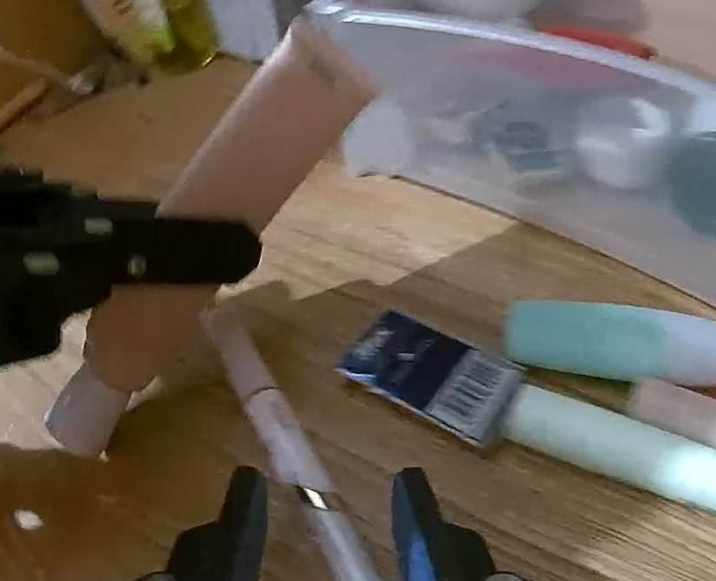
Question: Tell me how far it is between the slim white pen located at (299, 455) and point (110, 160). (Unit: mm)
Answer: 226 mm.

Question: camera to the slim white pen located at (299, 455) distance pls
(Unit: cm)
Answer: 13.7 cm.

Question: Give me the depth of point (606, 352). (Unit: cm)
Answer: 13.5 cm.

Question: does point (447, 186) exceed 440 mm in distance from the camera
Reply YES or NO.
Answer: NO.

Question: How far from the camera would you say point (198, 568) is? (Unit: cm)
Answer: 7.5 cm.

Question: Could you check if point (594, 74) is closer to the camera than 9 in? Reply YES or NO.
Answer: YES.

